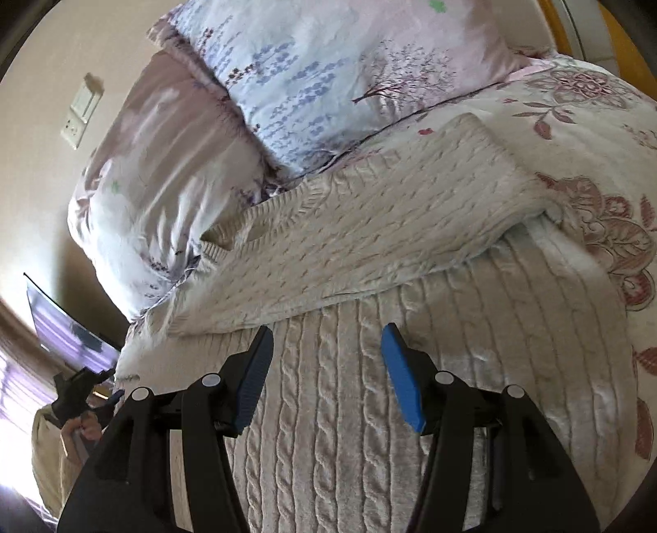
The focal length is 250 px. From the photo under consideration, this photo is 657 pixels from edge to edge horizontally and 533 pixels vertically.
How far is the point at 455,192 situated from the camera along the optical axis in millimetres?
148

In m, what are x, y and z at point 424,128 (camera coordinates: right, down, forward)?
(0.109, -0.157, 0.239)

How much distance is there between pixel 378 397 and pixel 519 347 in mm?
71

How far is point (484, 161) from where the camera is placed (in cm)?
13.5

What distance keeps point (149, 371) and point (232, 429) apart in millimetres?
366

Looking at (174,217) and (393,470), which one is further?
(174,217)

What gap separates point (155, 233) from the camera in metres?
0.329

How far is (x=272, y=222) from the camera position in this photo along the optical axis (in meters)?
0.297

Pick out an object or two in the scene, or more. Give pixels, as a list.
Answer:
- wall switch [82, 111]
- cream cable-knit sweater [370, 230]
- floral bedspread [596, 123]
- screen [66, 332]

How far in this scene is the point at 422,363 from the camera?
8.4 cm

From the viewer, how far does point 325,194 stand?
0.851 feet

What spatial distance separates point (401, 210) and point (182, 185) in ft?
0.983

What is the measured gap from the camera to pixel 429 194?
0.168 m

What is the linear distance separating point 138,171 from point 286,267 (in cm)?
28.7

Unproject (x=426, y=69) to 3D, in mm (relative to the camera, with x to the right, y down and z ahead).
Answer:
(114, -229, 209)

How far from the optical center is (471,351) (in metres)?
0.097

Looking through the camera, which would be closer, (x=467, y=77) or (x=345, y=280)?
(x=345, y=280)

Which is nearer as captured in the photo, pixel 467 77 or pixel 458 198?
pixel 458 198
